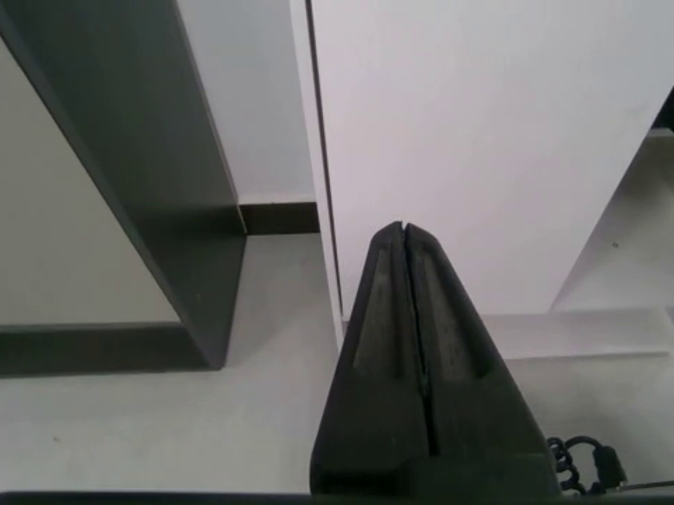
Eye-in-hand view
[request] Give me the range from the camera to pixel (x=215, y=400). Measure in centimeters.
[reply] Somewhere near 57 cm.
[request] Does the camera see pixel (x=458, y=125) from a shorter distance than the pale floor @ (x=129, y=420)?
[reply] Yes.
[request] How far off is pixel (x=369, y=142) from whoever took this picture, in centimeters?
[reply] 32 cm.
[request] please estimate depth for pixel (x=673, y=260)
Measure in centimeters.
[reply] 48 cm, roughly.
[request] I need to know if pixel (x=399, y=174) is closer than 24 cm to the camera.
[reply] No.
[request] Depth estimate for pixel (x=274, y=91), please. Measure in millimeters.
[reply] Estimated at 557 mm.
